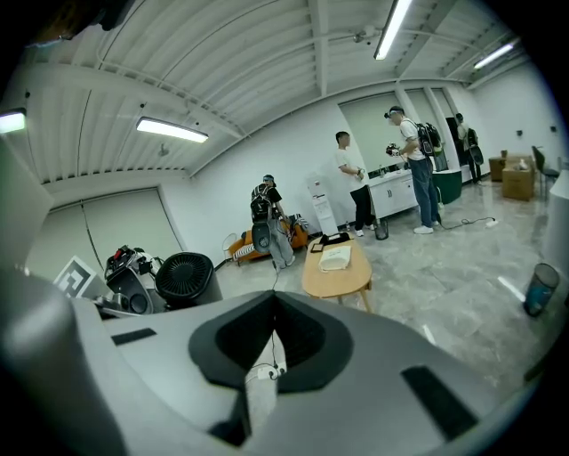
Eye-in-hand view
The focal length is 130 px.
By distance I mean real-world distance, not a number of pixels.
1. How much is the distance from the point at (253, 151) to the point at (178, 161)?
6 ft
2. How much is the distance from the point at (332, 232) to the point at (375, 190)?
3 ft
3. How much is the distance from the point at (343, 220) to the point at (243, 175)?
8 ft
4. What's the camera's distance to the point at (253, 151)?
9 ft
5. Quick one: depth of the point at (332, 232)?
8 ft
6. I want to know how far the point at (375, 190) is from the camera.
6 ft
